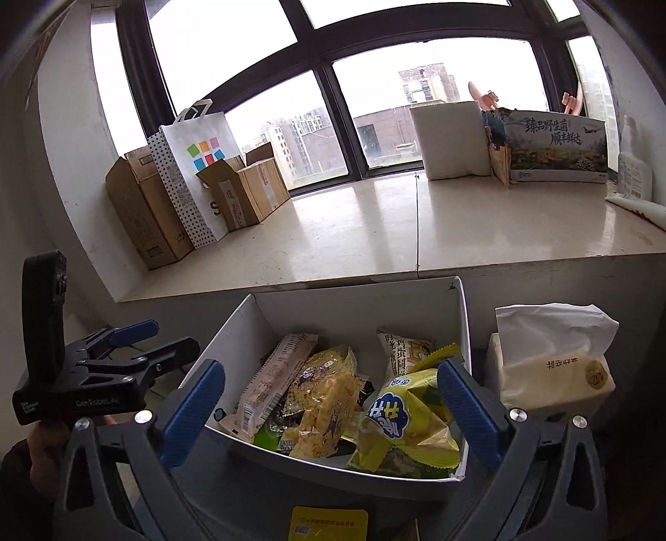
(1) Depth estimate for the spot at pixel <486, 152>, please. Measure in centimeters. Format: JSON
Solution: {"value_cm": 43.4}
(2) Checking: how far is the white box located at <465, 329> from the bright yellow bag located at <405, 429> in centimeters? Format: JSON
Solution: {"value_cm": 10.0}
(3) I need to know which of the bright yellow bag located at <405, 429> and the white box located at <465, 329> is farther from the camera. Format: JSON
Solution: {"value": "white box"}
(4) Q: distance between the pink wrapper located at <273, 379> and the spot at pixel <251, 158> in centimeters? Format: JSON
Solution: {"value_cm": 78.1}
